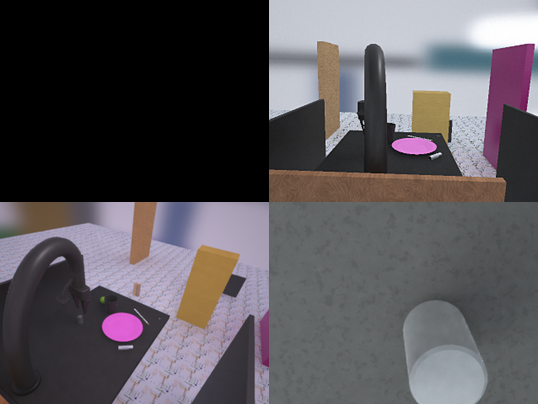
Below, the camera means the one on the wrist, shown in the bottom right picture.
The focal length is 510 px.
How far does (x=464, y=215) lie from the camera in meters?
0.18

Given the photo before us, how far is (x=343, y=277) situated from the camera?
0.613 feet

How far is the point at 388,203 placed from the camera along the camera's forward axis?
179mm

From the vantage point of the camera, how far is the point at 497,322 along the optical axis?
19.6 cm

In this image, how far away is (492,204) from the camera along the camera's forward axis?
18.1 centimetres

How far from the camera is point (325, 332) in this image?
0.19m

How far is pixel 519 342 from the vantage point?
0.652 ft

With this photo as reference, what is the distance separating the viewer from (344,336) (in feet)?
0.64

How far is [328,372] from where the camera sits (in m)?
0.20
